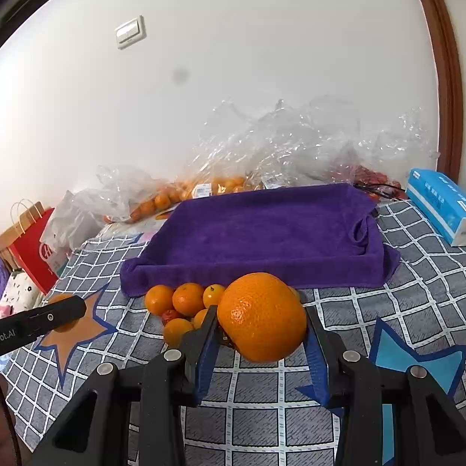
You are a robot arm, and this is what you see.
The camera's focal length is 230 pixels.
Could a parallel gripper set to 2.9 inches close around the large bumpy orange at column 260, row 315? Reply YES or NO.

YES.

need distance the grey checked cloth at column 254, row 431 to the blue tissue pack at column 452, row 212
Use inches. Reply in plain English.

About 14.1 inches, straight-line.

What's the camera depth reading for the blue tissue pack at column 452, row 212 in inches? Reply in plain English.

Maybe 9.7 inches.

